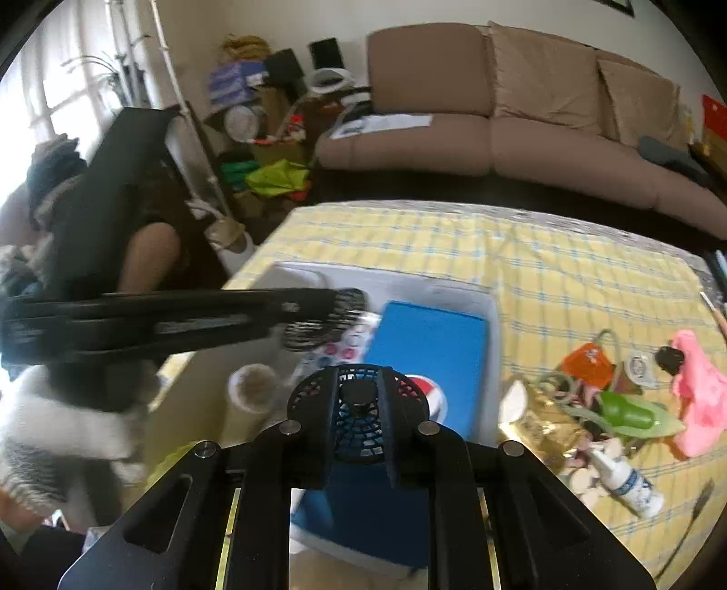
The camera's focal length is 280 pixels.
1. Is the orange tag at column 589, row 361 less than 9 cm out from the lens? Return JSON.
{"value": false}
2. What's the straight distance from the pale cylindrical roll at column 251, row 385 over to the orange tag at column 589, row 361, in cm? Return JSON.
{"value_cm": 26.9}
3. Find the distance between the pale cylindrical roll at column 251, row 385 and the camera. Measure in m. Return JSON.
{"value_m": 0.180}
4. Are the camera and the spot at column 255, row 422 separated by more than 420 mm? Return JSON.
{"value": false}
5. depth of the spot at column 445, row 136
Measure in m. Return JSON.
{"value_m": 0.754}
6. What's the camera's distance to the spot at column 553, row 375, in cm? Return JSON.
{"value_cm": 17.5}
